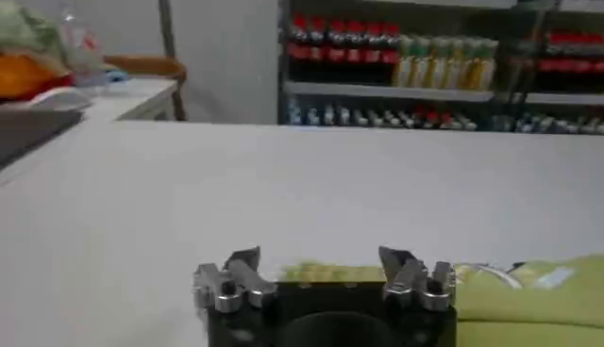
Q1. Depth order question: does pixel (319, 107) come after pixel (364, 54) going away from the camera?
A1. Yes.

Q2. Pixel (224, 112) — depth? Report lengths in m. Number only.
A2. 1.90

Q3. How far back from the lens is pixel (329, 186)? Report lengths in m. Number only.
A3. 0.42

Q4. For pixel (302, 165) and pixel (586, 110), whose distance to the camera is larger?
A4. pixel (586, 110)

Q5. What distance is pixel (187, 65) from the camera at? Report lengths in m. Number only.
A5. 1.77

